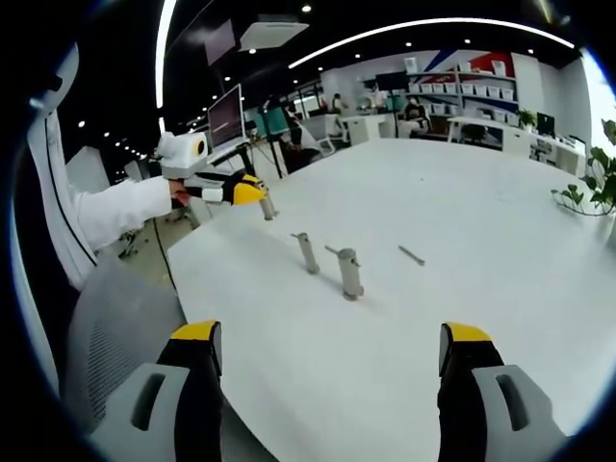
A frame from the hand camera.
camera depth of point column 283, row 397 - 0.15 meters
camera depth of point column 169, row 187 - 0.25 meters
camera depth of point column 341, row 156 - 0.83 meters
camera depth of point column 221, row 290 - 0.30 meters
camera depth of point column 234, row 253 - 0.38 meters
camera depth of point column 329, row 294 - 0.25 meters
